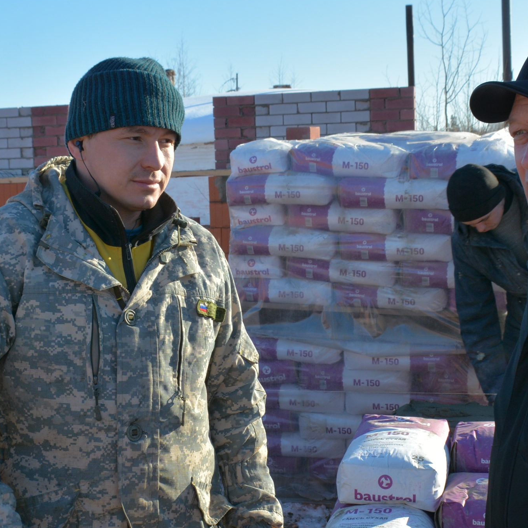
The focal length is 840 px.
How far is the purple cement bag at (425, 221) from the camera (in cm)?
461.3
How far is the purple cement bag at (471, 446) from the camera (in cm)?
347.5
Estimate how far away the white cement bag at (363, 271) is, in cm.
476.2
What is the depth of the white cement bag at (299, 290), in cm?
493.8
